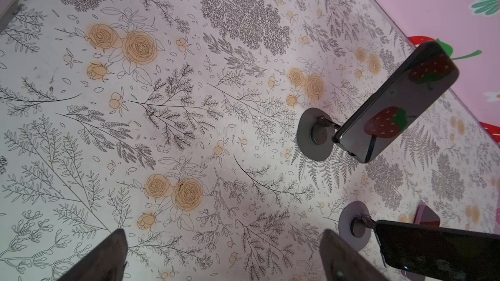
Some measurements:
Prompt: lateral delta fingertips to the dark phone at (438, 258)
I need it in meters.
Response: 0.273 meters to the right

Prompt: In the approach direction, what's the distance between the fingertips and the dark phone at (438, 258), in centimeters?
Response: about 9.1 centimeters

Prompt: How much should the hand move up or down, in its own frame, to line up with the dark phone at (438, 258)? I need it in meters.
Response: 0.170 meters down

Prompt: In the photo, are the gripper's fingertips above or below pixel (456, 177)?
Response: below

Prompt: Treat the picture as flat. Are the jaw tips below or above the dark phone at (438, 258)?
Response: above

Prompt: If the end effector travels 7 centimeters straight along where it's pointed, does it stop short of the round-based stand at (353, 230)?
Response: yes

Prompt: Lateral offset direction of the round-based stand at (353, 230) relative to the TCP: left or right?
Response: right

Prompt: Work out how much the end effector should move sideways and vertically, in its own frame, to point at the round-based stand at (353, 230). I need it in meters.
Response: 0.221 meters to the right and 0.219 meters down

